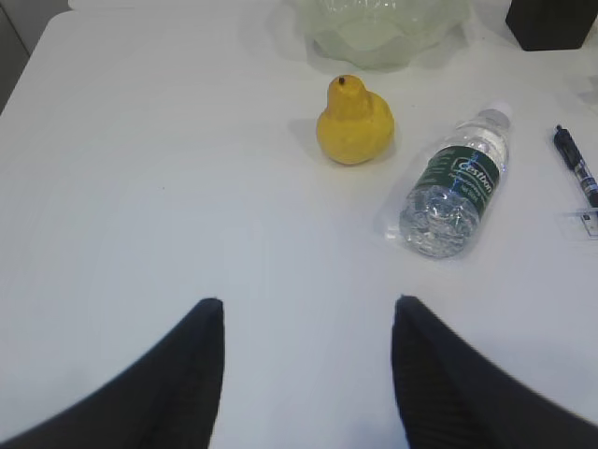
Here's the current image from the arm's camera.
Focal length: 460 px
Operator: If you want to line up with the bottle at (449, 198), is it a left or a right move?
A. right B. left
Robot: A
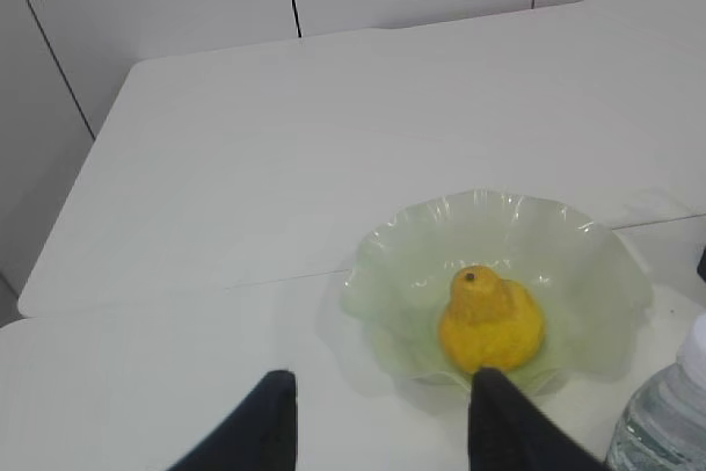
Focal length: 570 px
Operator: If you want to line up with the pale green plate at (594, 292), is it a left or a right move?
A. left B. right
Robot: B
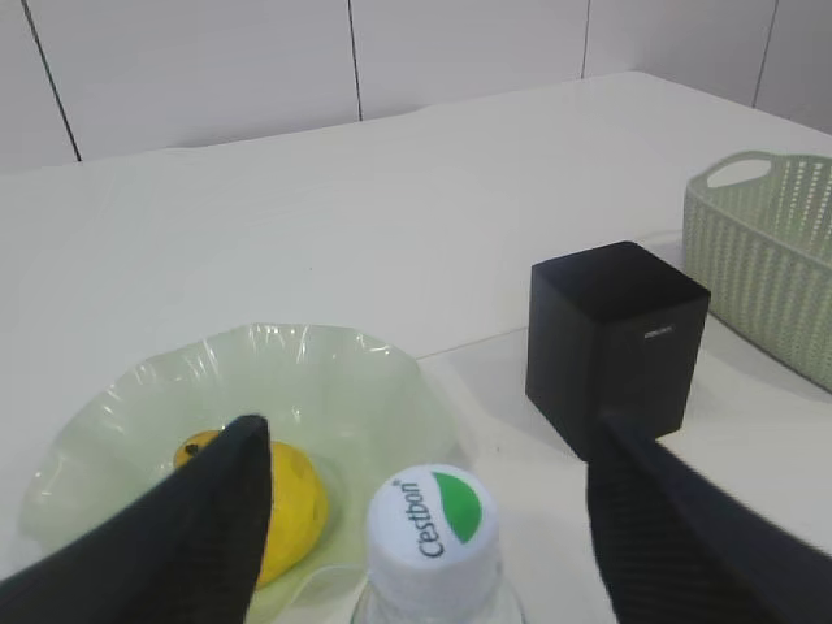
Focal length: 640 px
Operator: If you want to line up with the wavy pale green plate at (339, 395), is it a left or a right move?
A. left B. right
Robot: A
